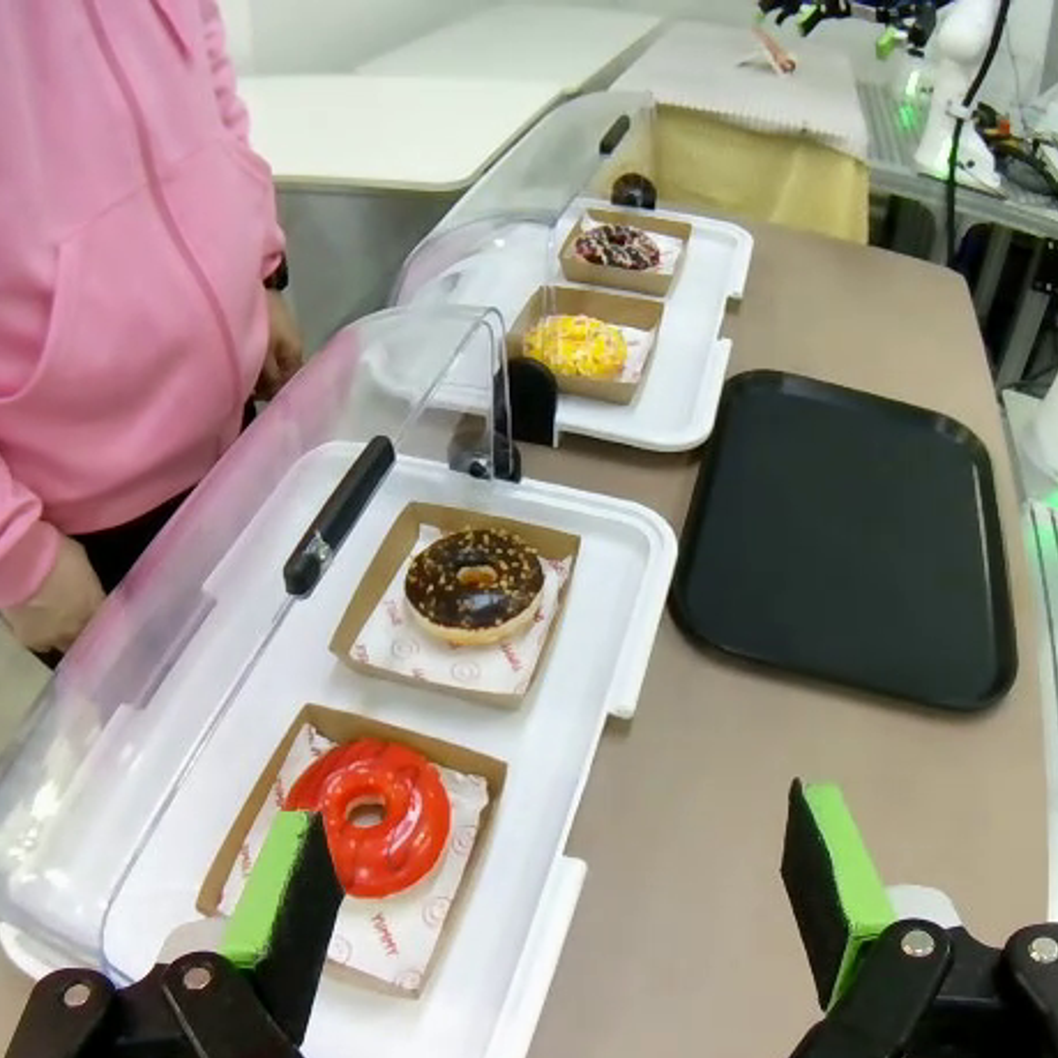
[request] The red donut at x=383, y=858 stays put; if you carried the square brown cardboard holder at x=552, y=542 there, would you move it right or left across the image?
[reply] Left
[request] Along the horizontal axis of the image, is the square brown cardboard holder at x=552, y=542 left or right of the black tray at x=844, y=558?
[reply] Left
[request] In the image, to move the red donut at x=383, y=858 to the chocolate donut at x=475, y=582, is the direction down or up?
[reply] Up
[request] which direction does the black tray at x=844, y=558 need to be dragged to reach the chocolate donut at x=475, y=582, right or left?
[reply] Left
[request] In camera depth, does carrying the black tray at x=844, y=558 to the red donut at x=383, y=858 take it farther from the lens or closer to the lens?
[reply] Closer
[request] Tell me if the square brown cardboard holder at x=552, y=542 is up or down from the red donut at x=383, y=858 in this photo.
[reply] Up
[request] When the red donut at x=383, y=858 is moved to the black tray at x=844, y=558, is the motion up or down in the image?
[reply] Up
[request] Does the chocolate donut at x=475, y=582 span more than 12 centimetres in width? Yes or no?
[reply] No
